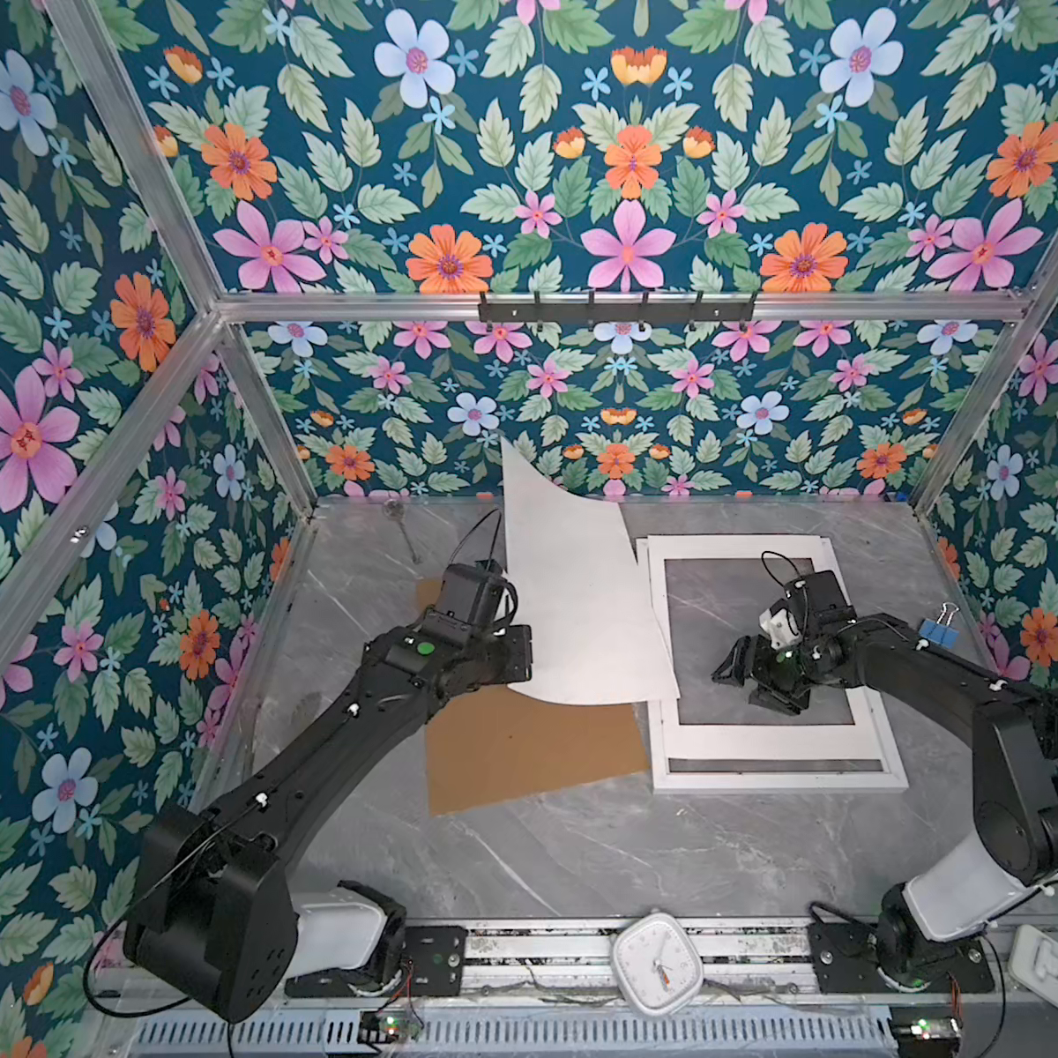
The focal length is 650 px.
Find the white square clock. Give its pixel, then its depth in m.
(657, 963), 0.720 m
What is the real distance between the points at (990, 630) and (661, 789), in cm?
63.8
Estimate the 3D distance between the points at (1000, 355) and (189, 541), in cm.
124.7
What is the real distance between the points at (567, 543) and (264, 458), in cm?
54.9
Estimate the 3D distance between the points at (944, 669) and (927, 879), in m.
0.22
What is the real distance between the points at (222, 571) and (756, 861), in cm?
88.5
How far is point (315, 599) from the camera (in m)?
1.09
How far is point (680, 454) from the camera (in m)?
1.19
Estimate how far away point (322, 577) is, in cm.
112.4
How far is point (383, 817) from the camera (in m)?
0.86
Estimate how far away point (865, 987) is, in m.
0.73
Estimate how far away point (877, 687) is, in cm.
64.7
